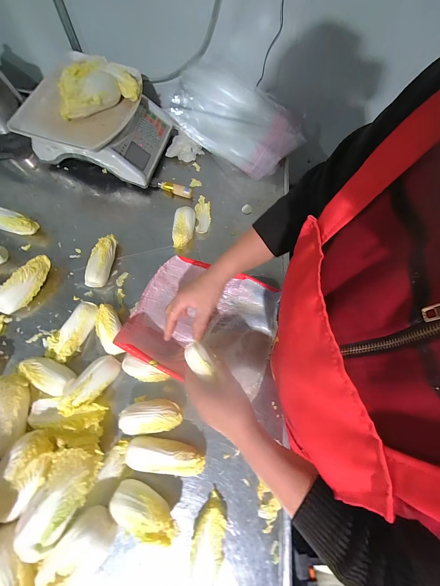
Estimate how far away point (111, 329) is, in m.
0.451
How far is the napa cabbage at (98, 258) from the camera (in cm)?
52.5
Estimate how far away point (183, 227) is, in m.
0.553
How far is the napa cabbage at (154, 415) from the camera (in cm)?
42.4
